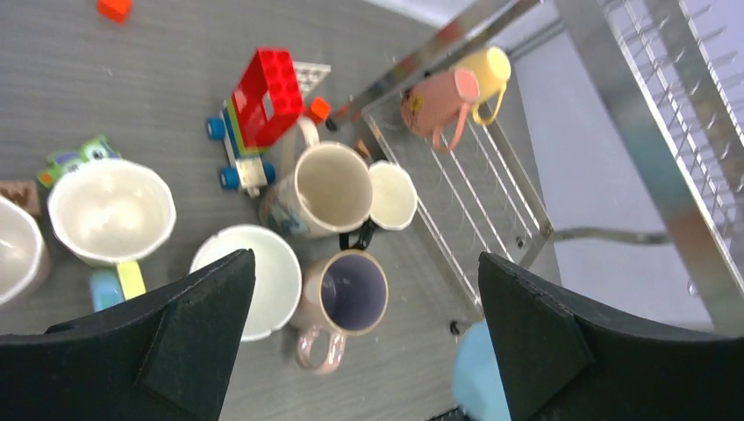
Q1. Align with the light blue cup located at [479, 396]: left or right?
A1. The answer is right.

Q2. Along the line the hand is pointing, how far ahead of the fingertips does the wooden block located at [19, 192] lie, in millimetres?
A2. The wooden block located at [19, 192]: 142 mm.

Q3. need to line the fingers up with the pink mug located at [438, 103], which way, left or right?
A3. Right, that's it.

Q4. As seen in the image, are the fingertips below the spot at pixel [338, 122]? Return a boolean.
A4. True.

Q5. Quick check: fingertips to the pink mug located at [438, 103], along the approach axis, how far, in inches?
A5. Something like 15.3 in.

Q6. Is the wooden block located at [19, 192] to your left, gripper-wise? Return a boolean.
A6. True

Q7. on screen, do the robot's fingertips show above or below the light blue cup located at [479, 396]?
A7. The robot's fingertips appear above the light blue cup located at [479, 396] in the frame.

